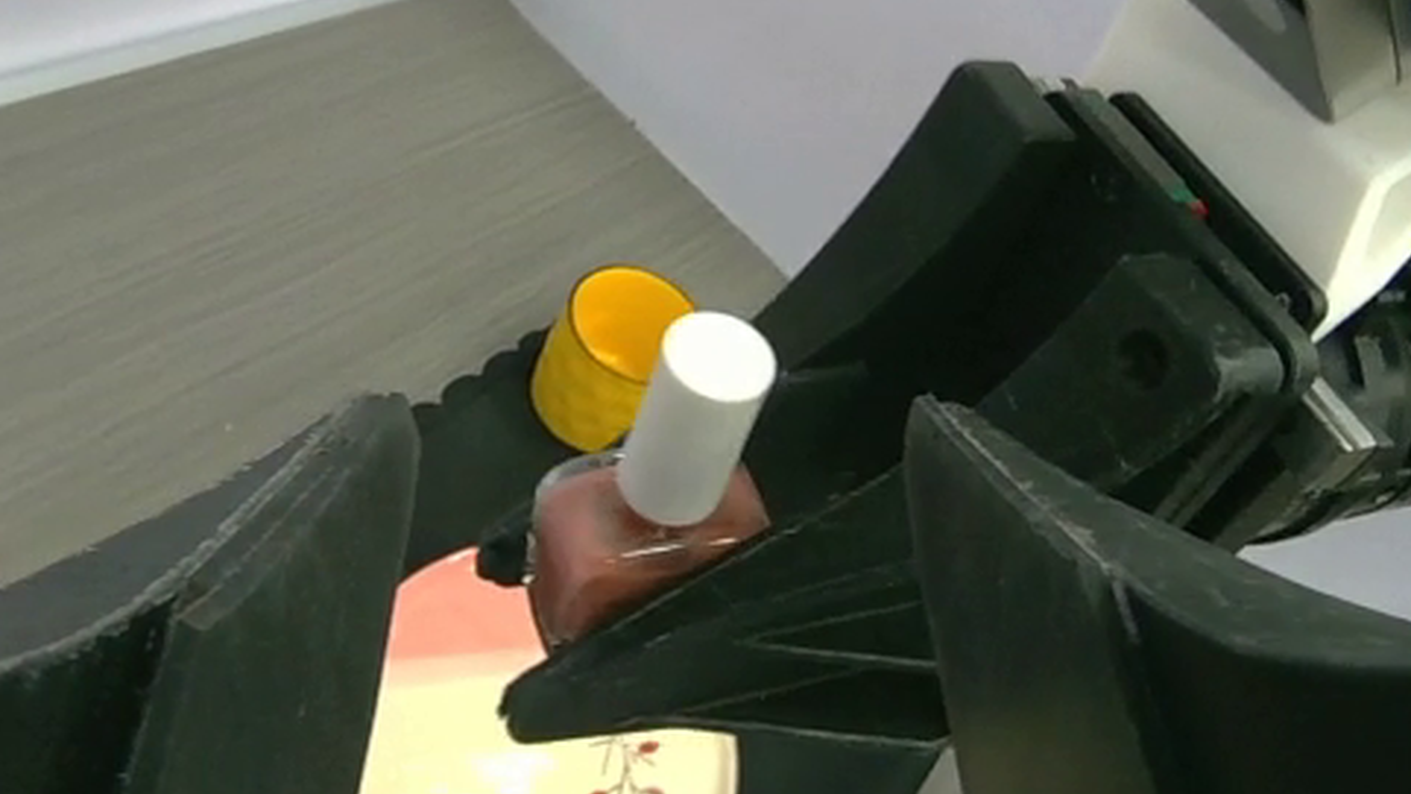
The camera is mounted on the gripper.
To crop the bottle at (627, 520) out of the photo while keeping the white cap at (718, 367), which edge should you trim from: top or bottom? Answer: bottom
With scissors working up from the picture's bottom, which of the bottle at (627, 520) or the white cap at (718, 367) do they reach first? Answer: the bottle
